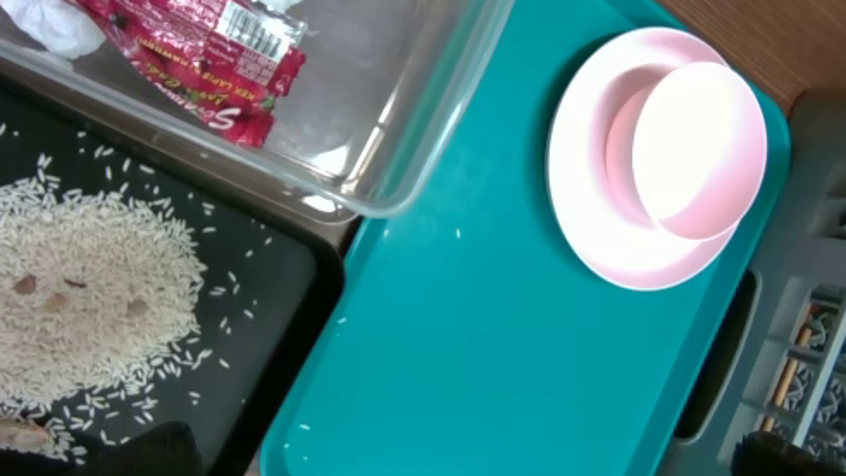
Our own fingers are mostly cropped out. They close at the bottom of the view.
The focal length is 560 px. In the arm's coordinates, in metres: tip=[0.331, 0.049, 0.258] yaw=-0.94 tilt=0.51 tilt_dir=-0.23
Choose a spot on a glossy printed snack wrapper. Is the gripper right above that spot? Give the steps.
Glossy printed snack wrapper: at (209, 47)
Going straight down, the gripper lands at: (296, 256)
Error right in the picture ≈ -0.042 m
Error up in the picture ≈ 0.109 m
Picture right, in the arm's axes = (cos(yaw), sin(yaw)) = (cos(-0.94), sin(-0.94)) = (0.590, -0.808)
Picture up, in the arm's axes = (-sin(yaw), cos(yaw)) = (0.808, 0.590)
Move = error right × picture right + error up × picture up = -0.042 × (0.590, -0.808) + 0.109 × (0.808, 0.590) = (0.063, 0.098) m
Target = tip + move = (0.331, 0.049) + (0.063, 0.098) = (0.394, 0.147) m
Distance to move = √(0.063² + 0.098²) = 0.117 m
Lined up (within 0.02 m)? 0.117 ≥ 0.02, so no
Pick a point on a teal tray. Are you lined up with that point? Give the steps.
Teal tray: at (472, 428)
Going straight down, the gripper lands at: (296, 256)
Error right in the picture ≈ 0.117 m
Error up in the picture ≈ -0.129 m
Picture right, in the arm's axes = (cos(yaw), sin(yaw)) = (cos(-0.94), sin(-0.94)) = (0.590, -0.808)
Picture up, in the arm's axes = (-sin(yaw), cos(yaw)) = (0.808, 0.590)
Move = error right × picture right + error up × picture up = 0.117 × (0.590, -0.808) + (-0.129) × (0.808, 0.590) = (-0.035, -0.171) m
Target = tip + move = (0.331, 0.049) + (-0.035, -0.171) = (0.296, -0.122) m
Distance to move = √((-0.035)² + (-0.171)²) = 0.175 m
Lined up (within 0.02 m)? 0.175 ≥ 0.02, so no
